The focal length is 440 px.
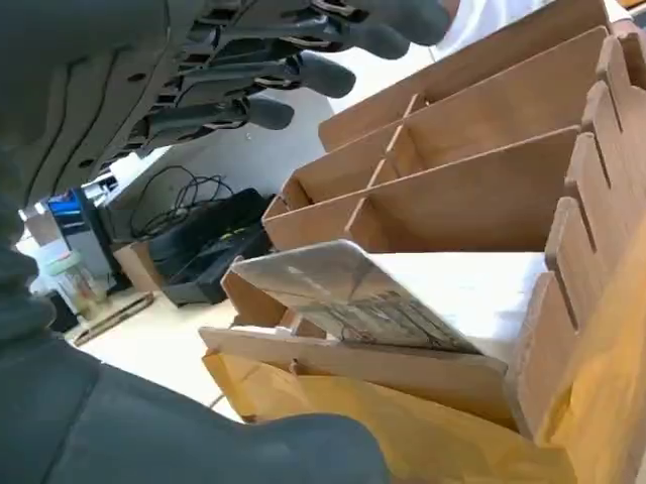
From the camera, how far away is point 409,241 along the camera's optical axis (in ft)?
0.670

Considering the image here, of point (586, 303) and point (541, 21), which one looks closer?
point (586, 303)

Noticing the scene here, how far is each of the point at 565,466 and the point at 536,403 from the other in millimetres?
20

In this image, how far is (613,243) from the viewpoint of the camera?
0.132 meters

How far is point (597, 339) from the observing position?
12.0 centimetres

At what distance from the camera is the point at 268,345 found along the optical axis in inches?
7.16

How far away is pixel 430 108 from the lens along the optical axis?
217mm

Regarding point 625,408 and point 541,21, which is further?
point 541,21

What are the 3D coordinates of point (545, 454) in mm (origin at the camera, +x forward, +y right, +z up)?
(102, 53, -51)

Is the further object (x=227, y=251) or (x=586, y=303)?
(x=227, y=251)

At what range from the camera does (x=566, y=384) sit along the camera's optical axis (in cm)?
10.8

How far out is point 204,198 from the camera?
0.977 meters

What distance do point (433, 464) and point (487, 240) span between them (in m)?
0.089

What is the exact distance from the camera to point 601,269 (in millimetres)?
125

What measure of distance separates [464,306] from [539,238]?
0.061 meters

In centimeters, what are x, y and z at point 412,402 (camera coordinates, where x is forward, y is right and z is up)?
(12.6, 2.6, -4.7)

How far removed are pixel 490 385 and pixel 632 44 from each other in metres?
0.153

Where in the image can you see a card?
[355, 291]
